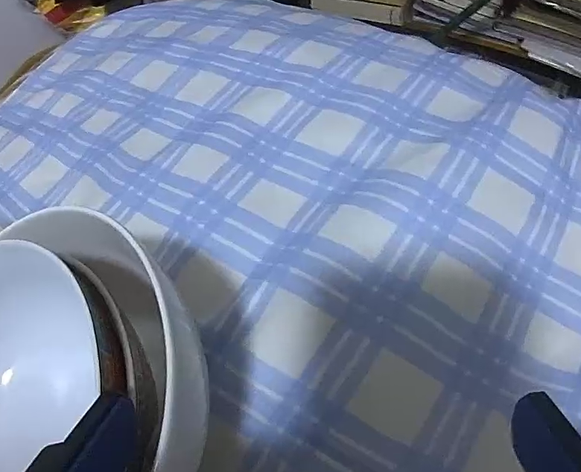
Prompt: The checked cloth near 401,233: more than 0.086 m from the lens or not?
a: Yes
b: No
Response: a: Yes

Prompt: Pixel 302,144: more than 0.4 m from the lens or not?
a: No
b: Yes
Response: a: No

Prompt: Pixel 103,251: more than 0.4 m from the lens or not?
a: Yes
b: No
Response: b: No

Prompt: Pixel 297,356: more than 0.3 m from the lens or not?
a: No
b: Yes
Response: a: No

